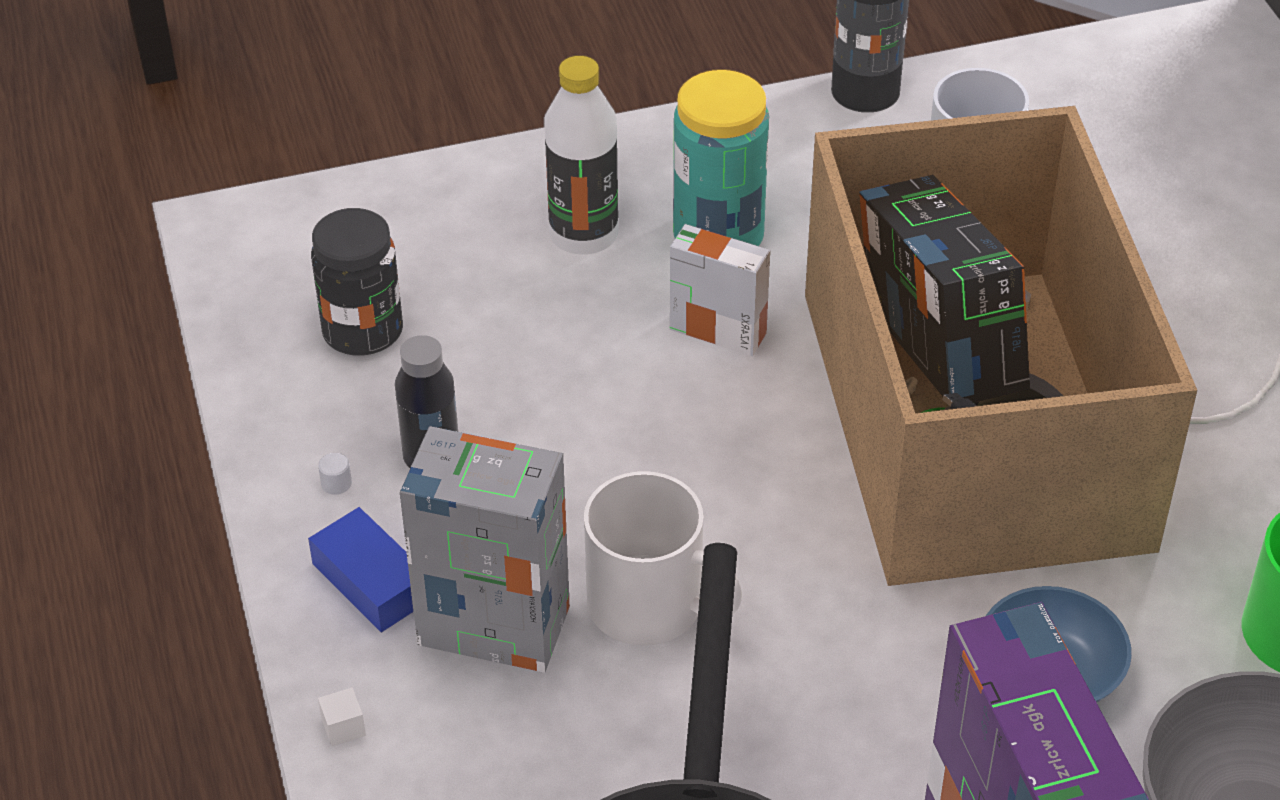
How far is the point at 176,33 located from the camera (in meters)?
3.639

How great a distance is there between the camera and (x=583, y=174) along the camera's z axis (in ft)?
6.211

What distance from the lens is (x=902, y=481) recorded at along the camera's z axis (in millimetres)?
1636

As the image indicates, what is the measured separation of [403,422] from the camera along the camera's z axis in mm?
1762

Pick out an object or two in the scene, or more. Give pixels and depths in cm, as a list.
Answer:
- block (365, 567): 169.4 cm
- cylinder (335, 473): 176.3 cm

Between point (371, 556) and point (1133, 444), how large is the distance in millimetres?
535

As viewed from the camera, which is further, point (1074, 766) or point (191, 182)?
point (191, 182)

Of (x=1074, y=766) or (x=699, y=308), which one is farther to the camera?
(x=699, y=308)

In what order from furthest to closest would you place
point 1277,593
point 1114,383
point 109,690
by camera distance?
point 109,690 > point 1114,383 > point 1277,593

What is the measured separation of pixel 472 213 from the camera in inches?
78.36

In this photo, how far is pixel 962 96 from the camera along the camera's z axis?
1.957m

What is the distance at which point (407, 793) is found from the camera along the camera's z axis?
1.599 meters

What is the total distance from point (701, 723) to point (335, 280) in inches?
20.13

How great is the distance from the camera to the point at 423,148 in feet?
11.332

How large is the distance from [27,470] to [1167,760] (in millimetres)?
1837

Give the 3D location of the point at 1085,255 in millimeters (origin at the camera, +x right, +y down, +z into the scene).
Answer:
(334, -108, 1806)

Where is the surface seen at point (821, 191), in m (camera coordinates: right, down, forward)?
(0.135, -0.156, 1.798)

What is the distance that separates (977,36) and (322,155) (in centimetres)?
99.8
